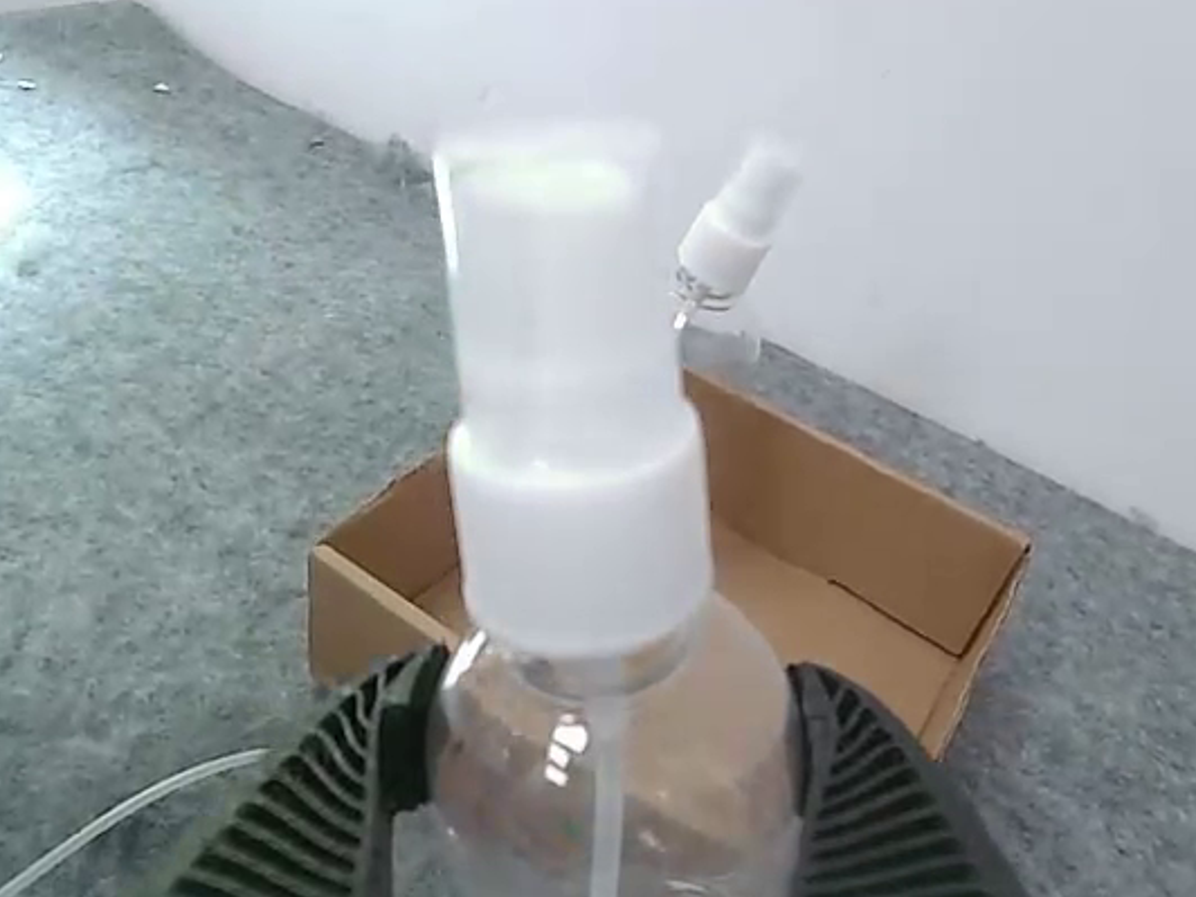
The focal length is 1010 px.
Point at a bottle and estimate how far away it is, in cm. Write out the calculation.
Location: (727, 243)
Edges: (680, 245), (759, 262)
Span in pixels = √((759 - 680)² + (262 - 245)²) = 81 px
Physical span ≈ 2.4 cm
Depth = focal length · physical span / span in pixels = 1010 · 2.4 / 81 = 29.9 cm
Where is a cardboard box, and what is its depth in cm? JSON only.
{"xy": [871, 576], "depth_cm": 36.1}
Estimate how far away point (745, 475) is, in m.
0.37
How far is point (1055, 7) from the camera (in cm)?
38.5
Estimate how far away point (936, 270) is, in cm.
45.8
